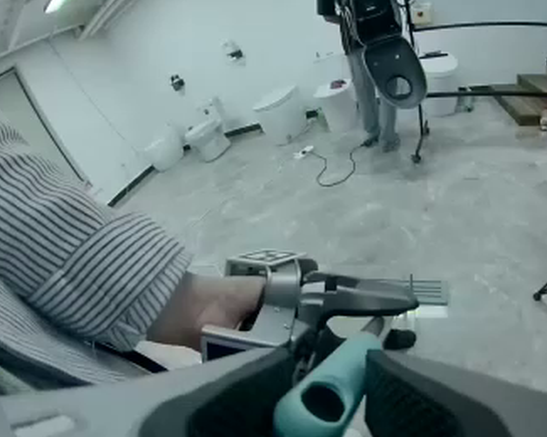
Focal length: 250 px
From the camera, how far is point (261, 69) (m)? Leave out the unit.
3.0
how far past point (140, 244) is point (445, 100), depth-wise
(in m) Leave out the unit.
1.7
How far does the camera sit from point (409, 157) (m)? Leave out the unit.
1.7
Distance of point (260, 22) from the lens (m)? Leave out the unit.
2.7
Is point (116, 268) out past 0.1m from the camera? True or false?
True
Need depth of point (525, 89) from the camera. (in m) Leave out the unit.
1.6
What's the length of the vector from point (140, 244) to point (409, 157) (m)? Leave out the unit.
1.9
How far off is point (260, 22) from point (116, 268) (m)? Leave out the unit.
3.4
